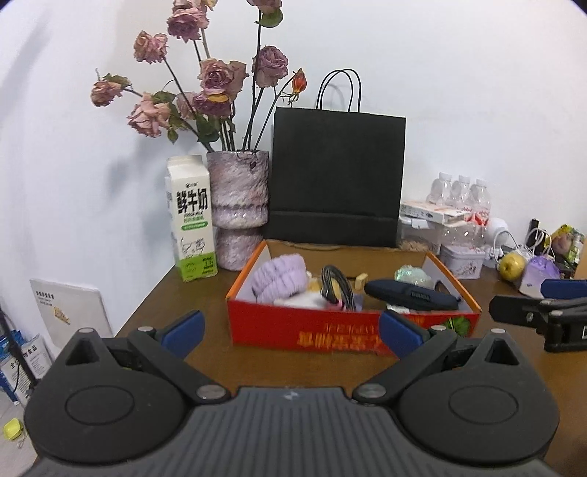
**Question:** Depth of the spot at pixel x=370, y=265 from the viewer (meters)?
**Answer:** 0.515 meters

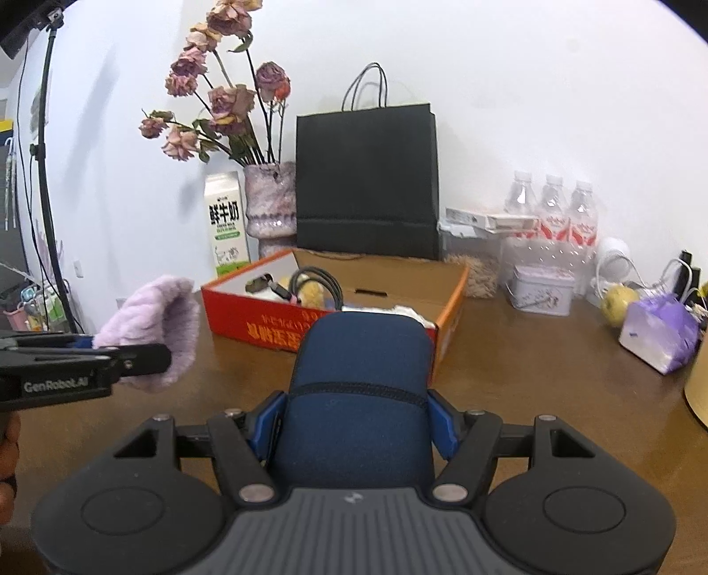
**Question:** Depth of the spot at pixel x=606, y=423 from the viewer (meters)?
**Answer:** 0.244 meters

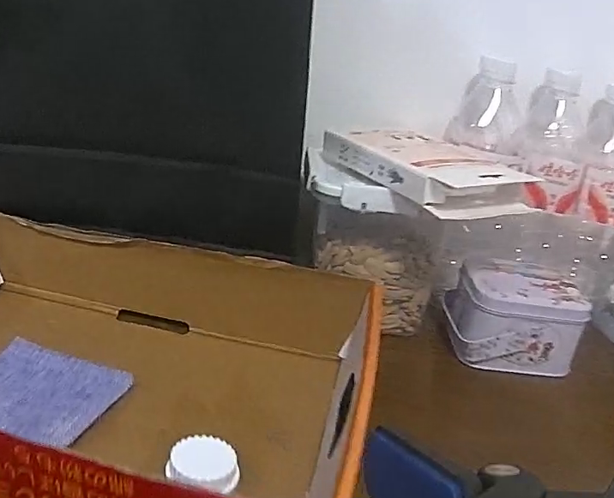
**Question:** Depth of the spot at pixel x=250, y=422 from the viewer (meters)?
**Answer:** 0.394 meters

